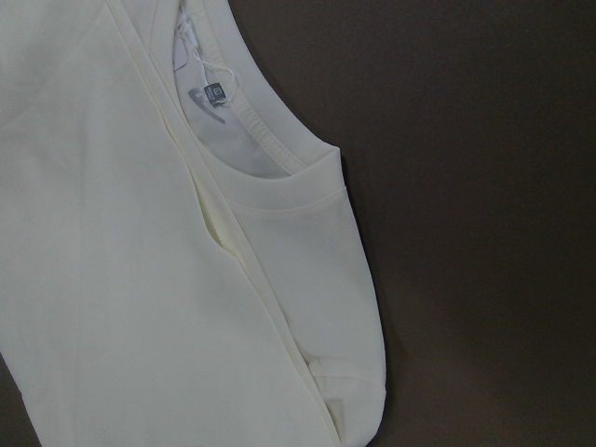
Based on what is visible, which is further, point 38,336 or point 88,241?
point 38,336

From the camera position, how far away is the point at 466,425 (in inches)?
9.29

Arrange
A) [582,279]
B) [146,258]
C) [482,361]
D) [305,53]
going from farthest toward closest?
[146,258]
[305,53]
[482,361]
[582,279]

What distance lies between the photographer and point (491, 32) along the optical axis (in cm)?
22.0

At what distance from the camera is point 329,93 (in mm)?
257

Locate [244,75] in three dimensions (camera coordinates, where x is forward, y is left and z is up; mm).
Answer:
(278, 35, 95)

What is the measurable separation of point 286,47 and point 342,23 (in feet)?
0.123

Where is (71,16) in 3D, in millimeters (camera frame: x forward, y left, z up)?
(346, 184, 166)

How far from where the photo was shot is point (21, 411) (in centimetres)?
40.8

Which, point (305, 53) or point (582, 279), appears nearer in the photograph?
point (582, 279)

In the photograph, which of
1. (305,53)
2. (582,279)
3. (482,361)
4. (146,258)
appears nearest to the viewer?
(582,279)

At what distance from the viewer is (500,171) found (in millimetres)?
221

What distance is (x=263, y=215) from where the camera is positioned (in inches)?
11.09

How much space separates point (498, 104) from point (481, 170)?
0.034m

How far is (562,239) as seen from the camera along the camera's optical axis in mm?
212

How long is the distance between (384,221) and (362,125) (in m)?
0.057

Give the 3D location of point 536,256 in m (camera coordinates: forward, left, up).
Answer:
(0.217, -0.120, -0.017)

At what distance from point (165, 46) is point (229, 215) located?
0.128 m

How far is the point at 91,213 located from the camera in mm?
351

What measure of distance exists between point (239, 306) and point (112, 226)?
13.1cm

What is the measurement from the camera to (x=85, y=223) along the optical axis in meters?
0.355

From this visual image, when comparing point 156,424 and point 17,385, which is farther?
point 17,385

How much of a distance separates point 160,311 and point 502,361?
233mm
